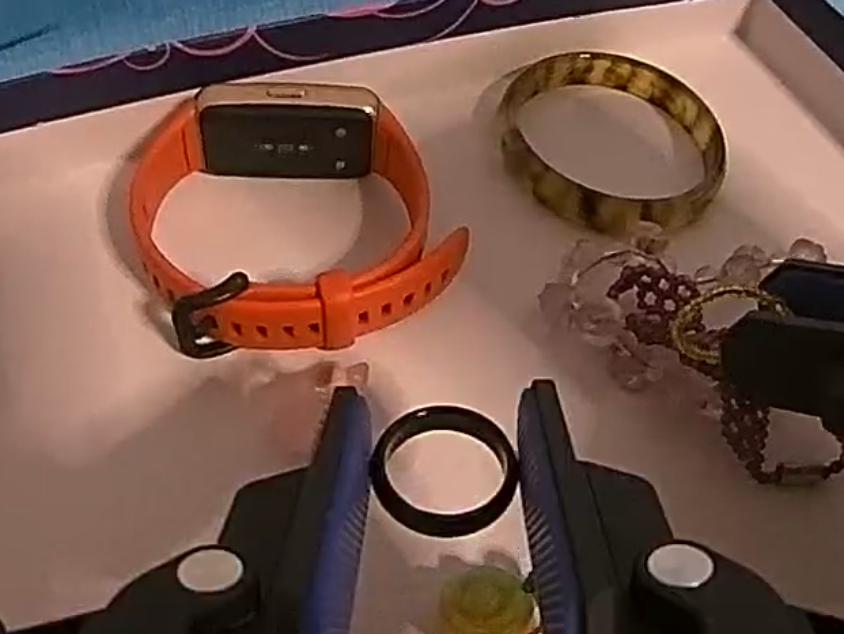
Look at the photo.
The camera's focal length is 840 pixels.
Operator: If the orange watch were put where the yellow-green charm is and the yellow-green charm where the orange watch is, would the yellow-green charm be moving away from the camera?
Robot: yes
Operator: If a plate must go to the right of both the orange watch and the yellow-green charm in the image, which one must it go beside, the yellow-green charm or the orange watch?
Robot: the yellow-green charm
Operator: The arm nudges the orange watch directly toward the yellow-green charm. In which image direction does the orange watch move, left or right?
Robot: right
Operator: If a gradient fades the image to black at its bottom edge, which of the orange watch or the yellow-green charm would be dimmed more?
Robot: the yellow-green charm
